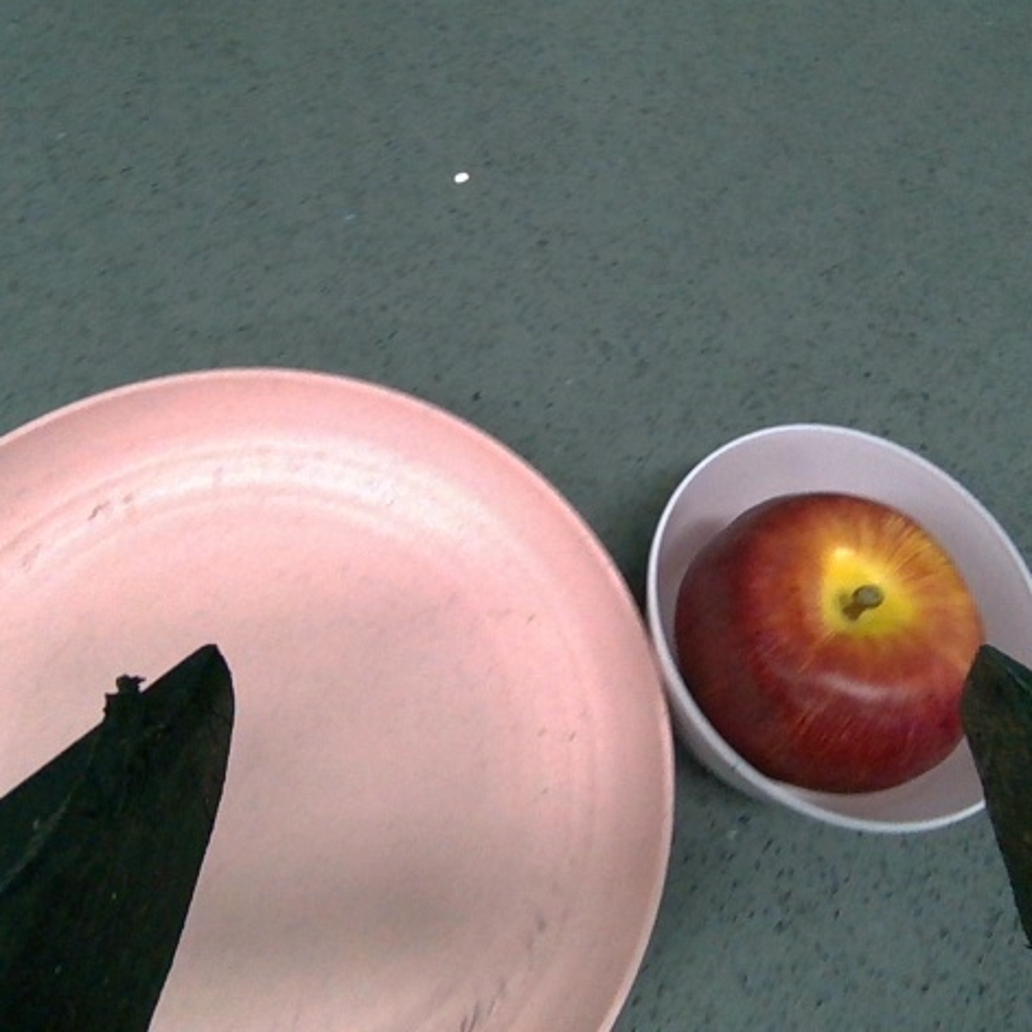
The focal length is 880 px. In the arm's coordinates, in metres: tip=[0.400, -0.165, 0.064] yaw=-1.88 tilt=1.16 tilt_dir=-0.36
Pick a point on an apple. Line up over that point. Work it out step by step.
Apple: pixel (827, 621)
Where the gripper would land: (464, 940)
Error right in the image ≈ 0.081 m
Error up in the image ≈ 0.063 m
Image right, in the arm's axes = (cos(yaw), sin(yaw)) = (cos(-1.88), sin(-1.88)) = (-0.304, -0.953)
Image up, in the arm's axes = (-sin(yaw), cos(yaw)) = (0.953, -0.304)
Move = error right * image right + error up * image up = 0.081 * (-0.304, -0.953) + 0.063 * (0.953, -0.304) = (0.035, -0.096) m
Goal = tip + move = (0.400, -0.165) + (0.035, -0.096) = (0.435, -0.261) m
Distance to move = sqrt(0.035^2 + (-0.096)^2) = 0.102 m
Already lined up (within 0.02 m)? 0.102 >= 0.02, so no
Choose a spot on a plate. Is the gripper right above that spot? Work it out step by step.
Plate: pixel (437, 855)
Where the gripper would land: (464, 940)
Error right in the image ≈ -0.009 m
Error up in the image ≈ 0.020 m
Image right, in the arm's axes = (cos(yaw), sin(yaw)) = (cos(-1.88), sin(-1.88)) = (-0.304, -0.953)
Image up, in the arm's axes = (-sin(yaw), cos(yaw)) = (0.953, -0.304)
Move = error right * image right + error up * image up = -0.009 * (-0.304, -0.953) + 0.020 * (0.953, -0.304) = (0.022, 0.002) m
Goal = tip + move = (0.400, -0.165) + (0.022, 0.002) = (0.422, -0.163) m
Distance to move = sqrt(0.022^2 + 0.002^2) = 0.022 m
Lined up (within 0.02 m)? 0.022 >= 0.02, so no
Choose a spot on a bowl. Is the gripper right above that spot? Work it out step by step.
Bowl: pixel (783, 461)
Where the gripper would land: (464, 940)
Error right in the image ≈ 0.090 m
Error up in the image ≈ 0.132 m
Image right, in the arm's axes = (cos(yaw), sin(yaw)) = (cos(-1.88), sin(-1.88)) = (-0.304, -0.953)
Image up, in the arm's axes = (-sin(yaw), cos(yaw)) = (0.953, -0.304)
Move = error right * image right + error up * image up = 0.090 * (-0.304, -0.953) + 0.132 * (0.953, -0.304) = (0.098, -0.126) m
Goal = tip + move = (0.400, -0.165) + (0.098, -0.126) = (0.498, -0.291) m
Distance to move = sqrt(0.098^2 + (-0.126)^2) = 0.160 m
Lined up (within 0.02 m)? 0.160 >= 0.02, so no
